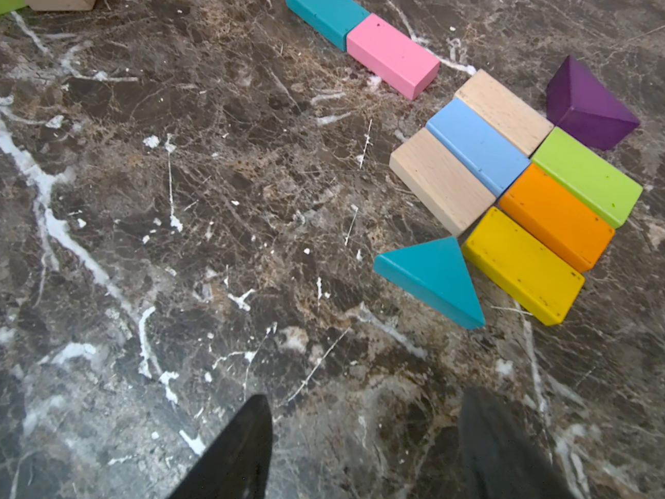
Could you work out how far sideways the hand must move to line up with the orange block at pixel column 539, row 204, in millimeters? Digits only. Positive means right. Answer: +96
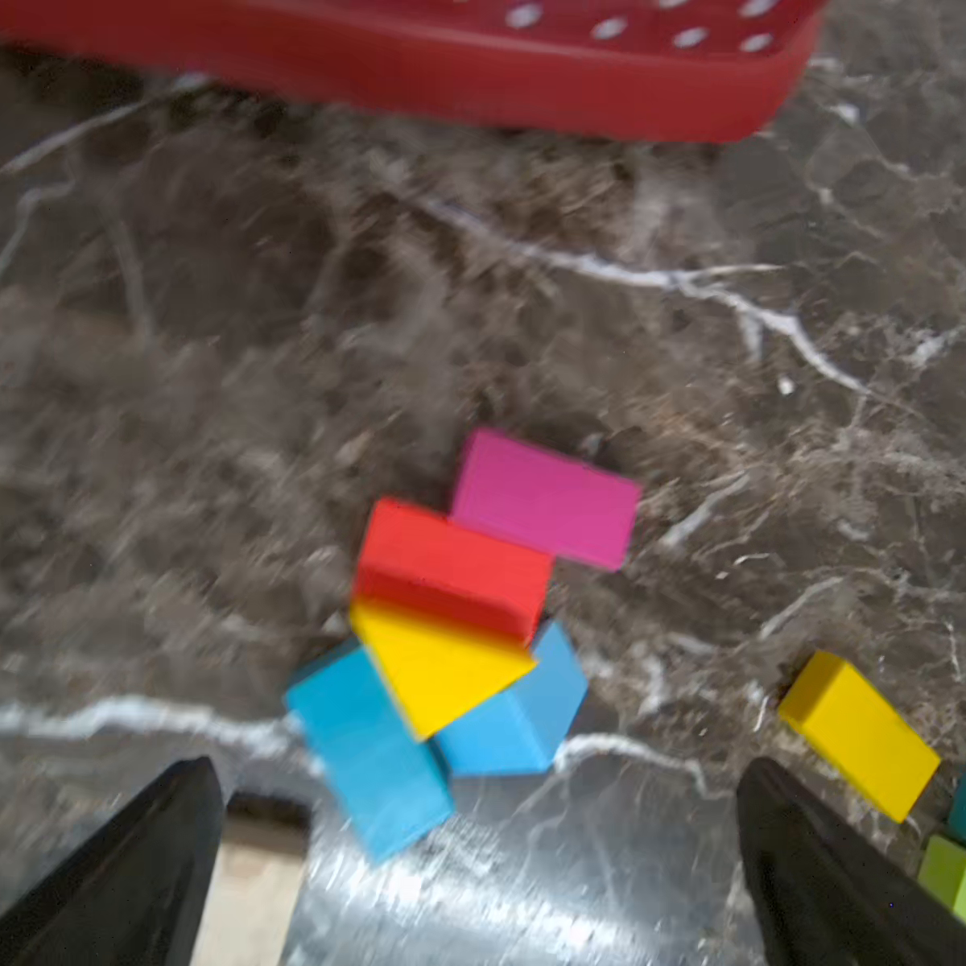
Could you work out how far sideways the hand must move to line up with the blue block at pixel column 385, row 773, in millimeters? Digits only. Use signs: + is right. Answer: -27
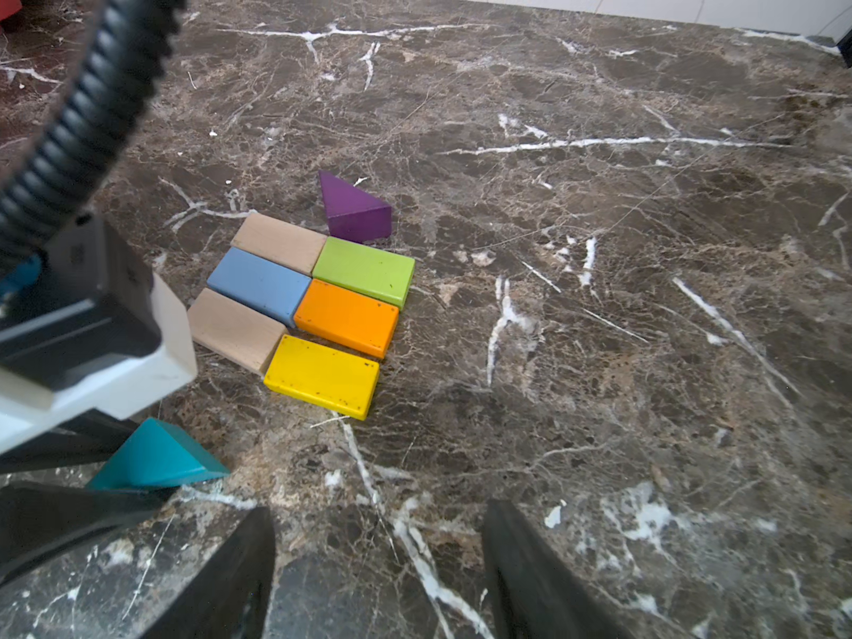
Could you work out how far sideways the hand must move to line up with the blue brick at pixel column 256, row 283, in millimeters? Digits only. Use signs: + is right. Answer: -80
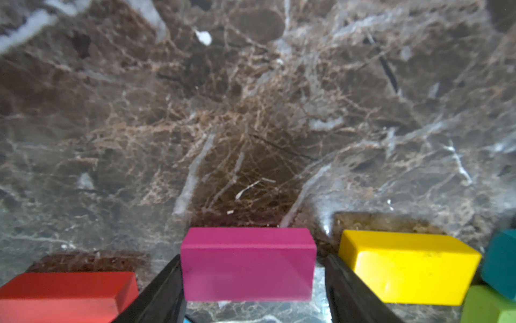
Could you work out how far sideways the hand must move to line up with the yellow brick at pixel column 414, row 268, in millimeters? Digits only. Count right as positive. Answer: +74
